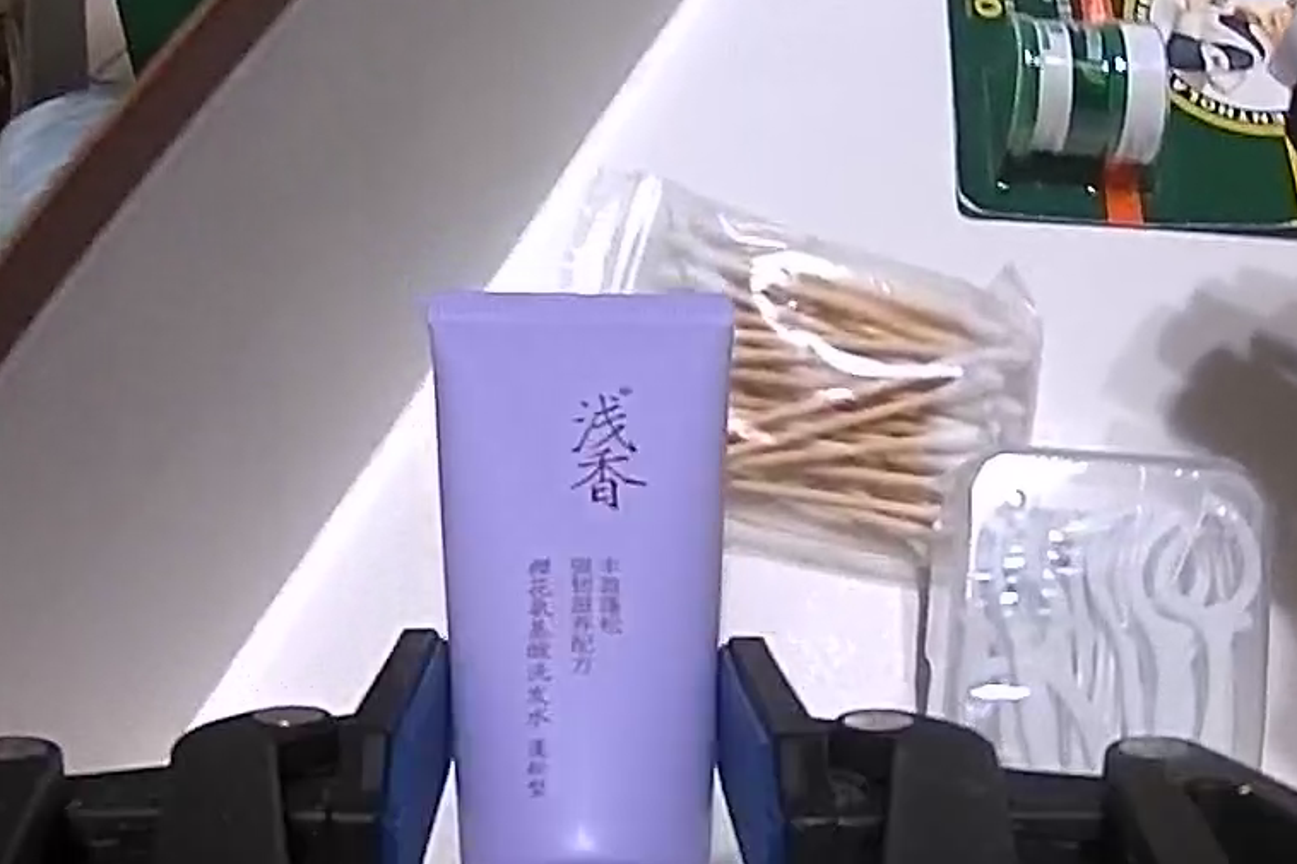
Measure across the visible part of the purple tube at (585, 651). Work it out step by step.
Physical size ≈ 3.1 cm
Opposite edges: (449, 651), (717, 651)
Size in the image = 717 − 449 = 268 px
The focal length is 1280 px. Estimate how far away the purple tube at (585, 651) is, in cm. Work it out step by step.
Distance = focal length × physical size ÷ size in the image = 1280 × 3.1 ÷ 268 = 14.8 cm
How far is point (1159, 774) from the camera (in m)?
0.089
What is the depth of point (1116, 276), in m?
0.263
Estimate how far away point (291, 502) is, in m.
0.241
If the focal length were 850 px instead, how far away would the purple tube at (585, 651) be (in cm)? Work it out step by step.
Distance = focal length × physical size ÷ size in the image = 850 × 3.1 ÷ 268 = 9.8 cm
